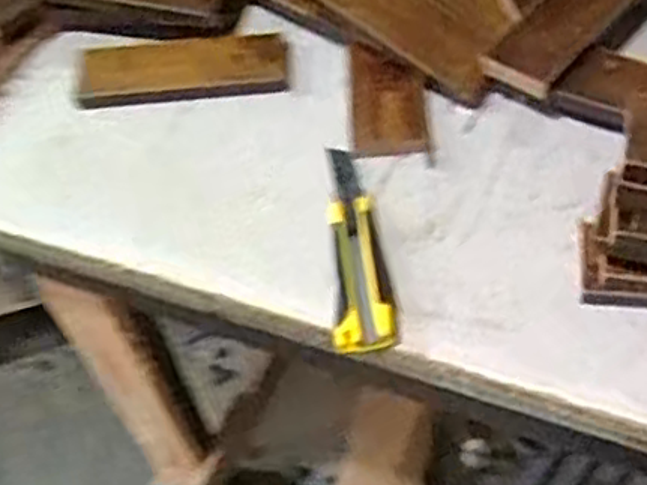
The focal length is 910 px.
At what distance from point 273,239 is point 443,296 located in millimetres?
153

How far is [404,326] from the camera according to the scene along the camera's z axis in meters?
0.603

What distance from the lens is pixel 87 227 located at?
684 millimetres

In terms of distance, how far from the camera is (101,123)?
0.759 metres

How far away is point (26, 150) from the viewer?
29.74 inches

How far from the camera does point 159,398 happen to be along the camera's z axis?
104.7cm

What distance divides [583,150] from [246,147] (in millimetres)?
264

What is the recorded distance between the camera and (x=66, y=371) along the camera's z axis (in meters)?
1.582

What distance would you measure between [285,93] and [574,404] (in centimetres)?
35.1

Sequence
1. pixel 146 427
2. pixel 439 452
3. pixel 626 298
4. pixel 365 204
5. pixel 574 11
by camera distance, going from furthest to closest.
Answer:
1. pixel 439 452
2. pixel 146 427
3. pixel 574 11
4. pixel 365 204
5. pixel 626 298

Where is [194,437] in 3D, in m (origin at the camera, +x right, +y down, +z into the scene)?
(-0.159, 0.242, 1.143)

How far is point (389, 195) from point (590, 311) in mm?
170

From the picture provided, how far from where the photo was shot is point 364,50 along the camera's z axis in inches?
29.64

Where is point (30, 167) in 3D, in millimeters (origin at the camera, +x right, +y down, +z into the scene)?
(-232, -60, 741)

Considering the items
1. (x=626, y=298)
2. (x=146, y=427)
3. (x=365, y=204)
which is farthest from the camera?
(x=146, y=427)

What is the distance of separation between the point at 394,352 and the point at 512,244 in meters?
0.122

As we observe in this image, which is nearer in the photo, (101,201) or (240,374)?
(101,201)

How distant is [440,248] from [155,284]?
213 millimetres

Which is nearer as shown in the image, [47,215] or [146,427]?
[47,215]

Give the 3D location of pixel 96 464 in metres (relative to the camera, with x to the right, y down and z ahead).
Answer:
(-0.354, 0.348, 1.454)

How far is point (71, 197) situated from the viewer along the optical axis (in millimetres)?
715

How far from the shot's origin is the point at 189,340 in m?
1.043

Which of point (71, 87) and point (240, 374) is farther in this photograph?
point (240, 374)
